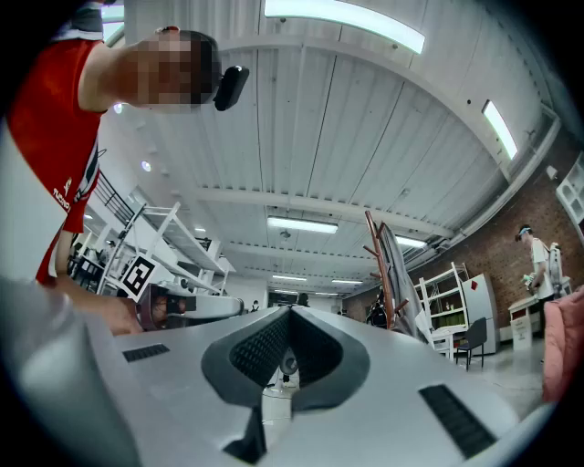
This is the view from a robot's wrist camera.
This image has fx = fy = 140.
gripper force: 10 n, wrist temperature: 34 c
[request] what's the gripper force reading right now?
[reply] 10 n
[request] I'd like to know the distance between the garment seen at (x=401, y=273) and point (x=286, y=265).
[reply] ~13.1 ft
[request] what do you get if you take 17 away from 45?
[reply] it's 28
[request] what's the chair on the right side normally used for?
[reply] it's normally used for sitting on.
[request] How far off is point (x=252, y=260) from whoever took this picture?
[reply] 13.9 ft or so.
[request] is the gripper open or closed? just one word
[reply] open
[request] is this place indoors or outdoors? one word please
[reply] indoors
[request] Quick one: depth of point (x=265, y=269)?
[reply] Around 15.4 ft.
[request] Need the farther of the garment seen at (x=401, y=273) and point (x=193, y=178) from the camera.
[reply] Point (x=193, y=178) is further away.
